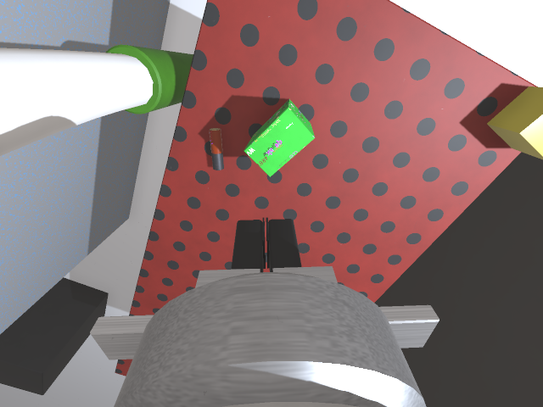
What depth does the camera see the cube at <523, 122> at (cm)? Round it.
32 cm
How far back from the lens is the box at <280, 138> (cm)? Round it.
31 cm
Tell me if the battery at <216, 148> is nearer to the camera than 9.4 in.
No
